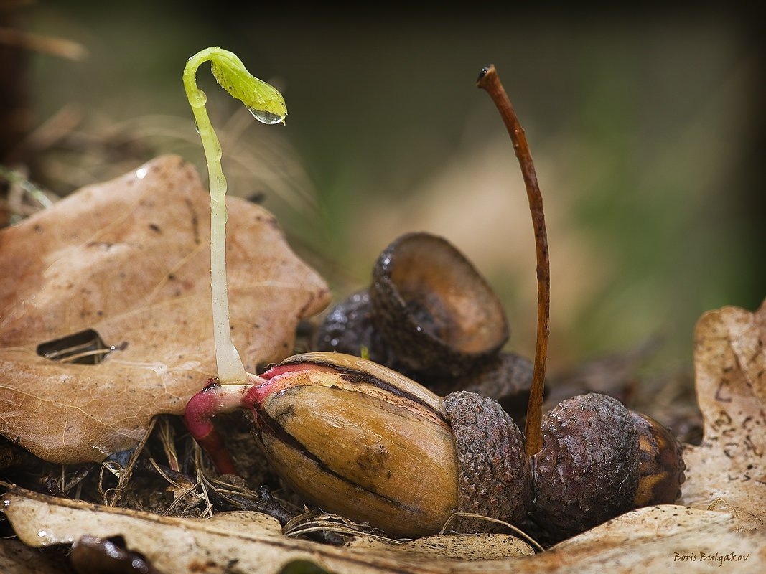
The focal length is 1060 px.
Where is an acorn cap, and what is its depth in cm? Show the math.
Pixel: (436, 306)
Edges: (388, 245), (479, 364)
Size in pixels = sqrt((479 - 388)^2 + (364 - 245)^2) = 150 px
Physical size: about 1.8 cm
Distance = focal length * physical size / size in pixels = 1060 * 1.8 / 150 = 12.7 cm
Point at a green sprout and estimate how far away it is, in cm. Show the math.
Pixel: (263, 113)
Edges: (222, 382), (229, 52)
Size in pixels = sqrt((229 - 222)^2 + (382 - 52)^2) = 330 px
Physical size: about 3.1 cm
Distance = focal length * physical size / size in pixels = 1060 * 3.1 / 330 = 10.0 cm
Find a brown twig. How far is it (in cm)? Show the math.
Pixel: (540, 245)
Edges: (492, 65), (540, 448)
Size in pixels = sqrt((540 - 492)^2 + (448 - 65)^2) = 386 px
Physical size: about 3.6 cm
Distance = focal length * physical size / size in pixels = 1060 * 3.6 / 386 = 9.9 cm
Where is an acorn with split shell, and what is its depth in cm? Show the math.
Pixel: (377, 445)
Edges: (197, 396), (530, 484)
Size in pixels = sqrt((530 - 197)^2 + (484 - 396)^2) = 344 px
Physical size: about 3.2 cm
Distance = focal length * physical size / size in pixels = 1060 * 3.2 / 344 = 9.9 cm
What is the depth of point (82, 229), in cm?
12.5
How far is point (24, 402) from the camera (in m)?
0.105
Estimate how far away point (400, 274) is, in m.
0.125
